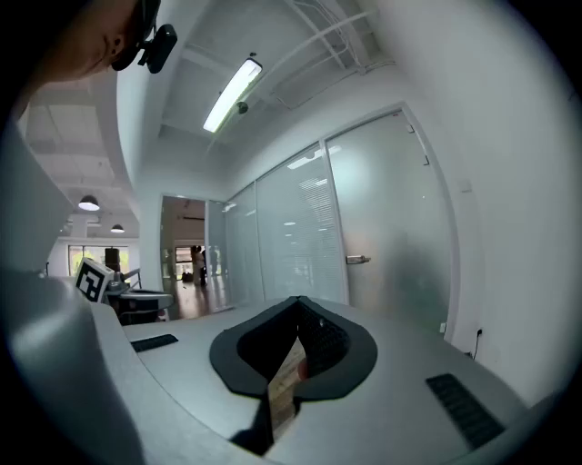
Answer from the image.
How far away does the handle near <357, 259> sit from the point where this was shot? The camera is 121.0 cm from the handle near <357, 259>.
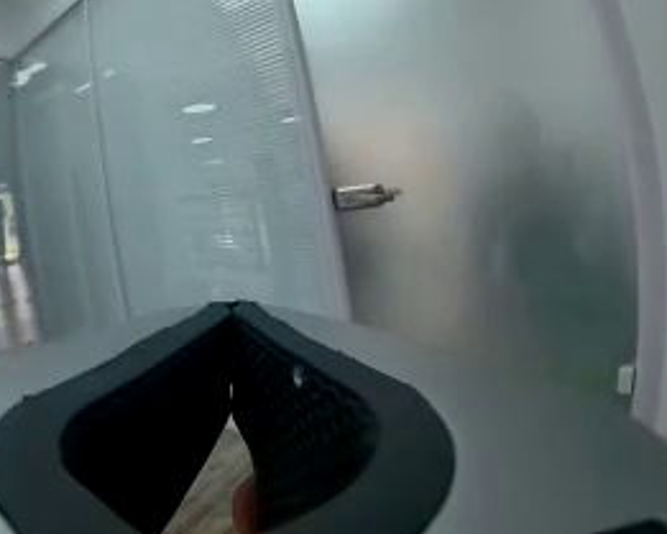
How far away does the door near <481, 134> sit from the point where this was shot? The camera is 119.4 cm from the door near <481, 134>.
